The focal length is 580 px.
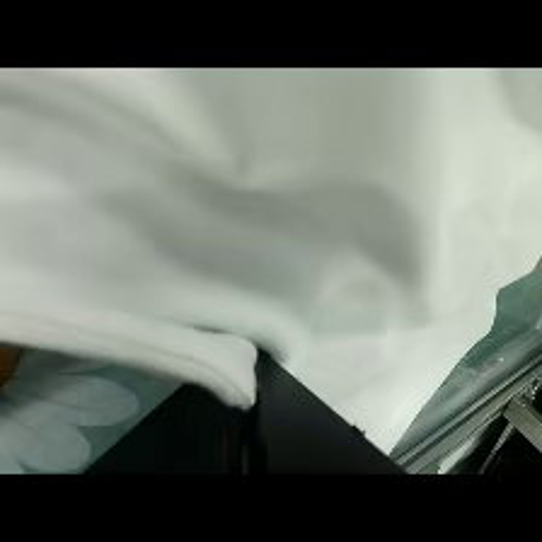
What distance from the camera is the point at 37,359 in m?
0.128

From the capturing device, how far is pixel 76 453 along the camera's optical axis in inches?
5.99

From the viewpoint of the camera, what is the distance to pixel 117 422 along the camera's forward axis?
0.511 ft

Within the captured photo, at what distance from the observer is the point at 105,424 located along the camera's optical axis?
15.3cm

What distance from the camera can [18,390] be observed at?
0.129 meters

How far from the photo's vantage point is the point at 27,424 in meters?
0.136

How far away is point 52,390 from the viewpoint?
0.136m

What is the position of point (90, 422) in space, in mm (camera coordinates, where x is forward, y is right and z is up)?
(149, -42, -36)

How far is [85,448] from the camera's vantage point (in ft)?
0.504

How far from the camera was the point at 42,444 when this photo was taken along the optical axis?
0.468 ft
